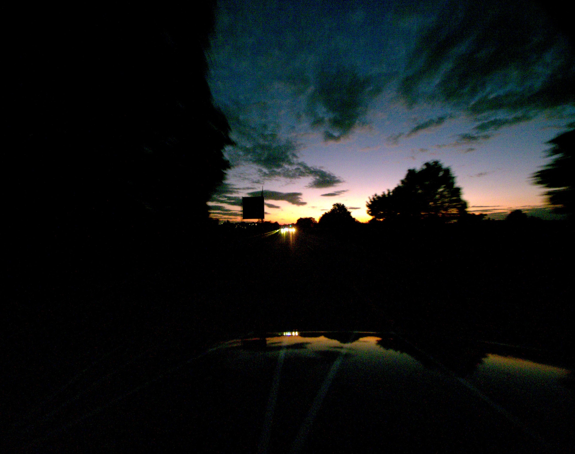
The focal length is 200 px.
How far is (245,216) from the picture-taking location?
33.8 m

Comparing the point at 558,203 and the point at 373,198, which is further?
the point at 373,198

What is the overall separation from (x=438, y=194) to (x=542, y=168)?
14.8 m

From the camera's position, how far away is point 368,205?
144 feet

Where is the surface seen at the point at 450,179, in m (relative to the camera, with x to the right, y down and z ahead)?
(22.57, -6.88, 28.16)

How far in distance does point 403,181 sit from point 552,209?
655 inches

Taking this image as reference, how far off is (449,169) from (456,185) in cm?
270

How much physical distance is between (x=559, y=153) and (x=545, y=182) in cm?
346

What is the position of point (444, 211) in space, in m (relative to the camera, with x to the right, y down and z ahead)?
(22.04, -2.51, 28.49)

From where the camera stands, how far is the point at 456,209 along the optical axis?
97.6 ft

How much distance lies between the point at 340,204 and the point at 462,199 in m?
48.7

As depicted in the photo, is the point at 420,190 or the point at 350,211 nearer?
the point at 420,190

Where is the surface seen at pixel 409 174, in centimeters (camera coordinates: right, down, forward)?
(1895, -853, 3159)

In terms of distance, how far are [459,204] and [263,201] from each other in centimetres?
2978

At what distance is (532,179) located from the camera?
15833 mm

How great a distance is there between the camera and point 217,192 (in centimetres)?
1315

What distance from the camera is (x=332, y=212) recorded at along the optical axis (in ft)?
259

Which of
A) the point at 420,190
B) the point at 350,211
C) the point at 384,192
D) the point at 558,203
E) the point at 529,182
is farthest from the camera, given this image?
the point at 350,211

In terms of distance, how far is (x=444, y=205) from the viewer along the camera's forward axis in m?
27.6

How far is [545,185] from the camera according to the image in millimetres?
15031

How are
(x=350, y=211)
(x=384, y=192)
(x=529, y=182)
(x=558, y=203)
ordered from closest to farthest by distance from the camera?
(x=558, y=203) → (x=529, y=182) → (x=384, y=192) → (x=350, y=211)

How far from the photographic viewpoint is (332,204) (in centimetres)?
7927

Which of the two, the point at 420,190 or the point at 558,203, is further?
the point at 420,190
